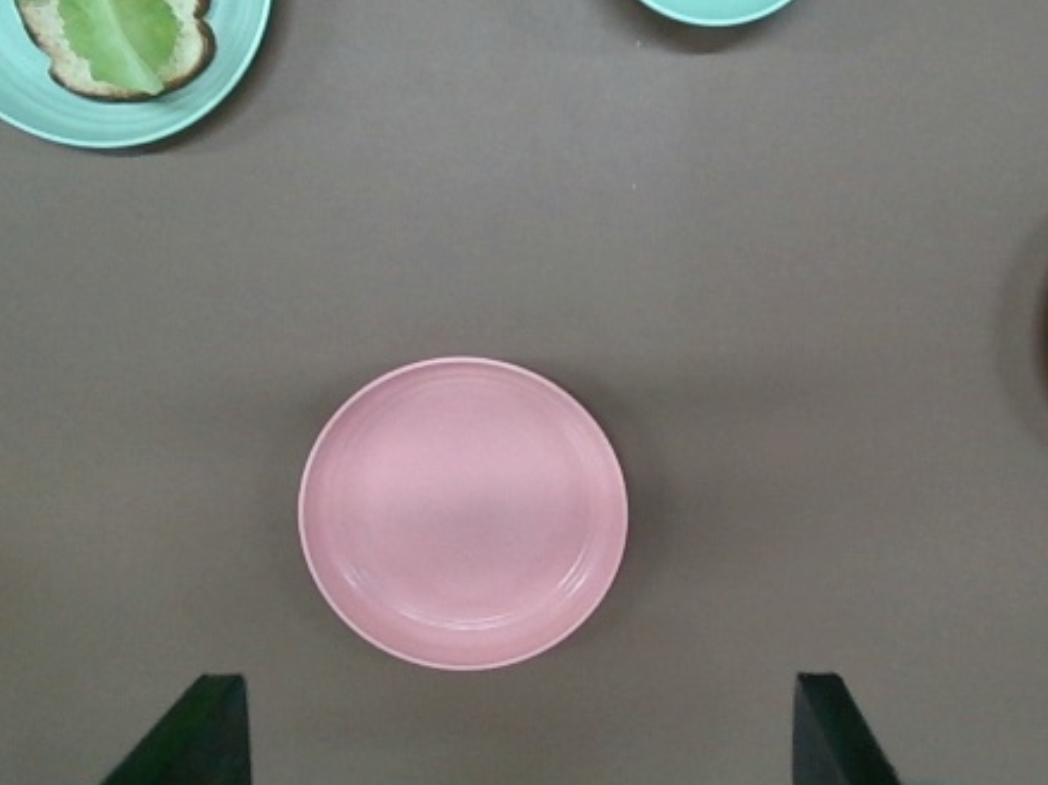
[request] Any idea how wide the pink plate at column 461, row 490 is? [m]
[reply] 0.198 m
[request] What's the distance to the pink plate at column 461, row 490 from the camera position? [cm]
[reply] 57.8 cm
